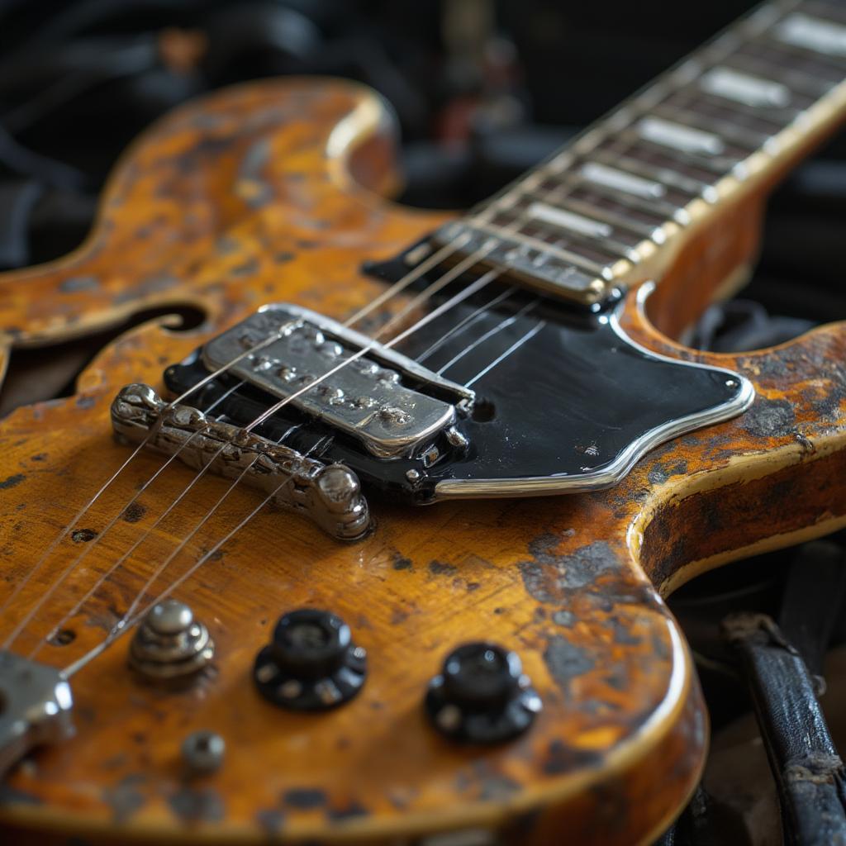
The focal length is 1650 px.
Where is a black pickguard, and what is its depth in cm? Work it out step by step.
Position in the image: (520, 403)
Opposite edges: (173, 391), (748, 387)
Size in the image = √((748 - 173)² + (391 - 387)²) = 575 px
Actual size ≈ 17.7 cm
Depth = focal length · actual size / size in the image = 1650 · 17.7 / 575 = 50.8 cm
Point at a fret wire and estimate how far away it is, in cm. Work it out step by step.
Position in the image: (625, 198)
Opposite edges: (560, 174), (678, 221)
Size in the image = √((678 - 560)² + (221 - 174)²) = 127 px
Actual size ≈ 4.8 cm
Depth = focal length · actual size / size in the image = 1650 · 4.8 / 127 = 62.4 cm
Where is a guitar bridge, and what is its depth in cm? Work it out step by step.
Position in the image: (244, 460)
Opposite edges: (114, 401), (368, 516)
Size in the image = √((368 - 114)² + (516 - 401)²) = 279 px
Actual size ≈ 8.2 cm
Depth = focal length · actual size / size in the image = 1650 · 8.2 / 279 = 48.5 cm
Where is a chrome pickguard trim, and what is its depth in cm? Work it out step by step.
Position in the image: (626, 454)
Opposite edges: (433, 500), (738, 373)
Size in the image = √((738 - 433)² + (500 - 373)²) = 330 px
Actual size ≈ 9.5 cm
Depth = focal length · actual size / size in the image = 1650 · 9.5 / 330 = 47.5 cm
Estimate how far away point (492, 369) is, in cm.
52.1
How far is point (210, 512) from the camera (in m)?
0.480
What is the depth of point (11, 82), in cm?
77.4
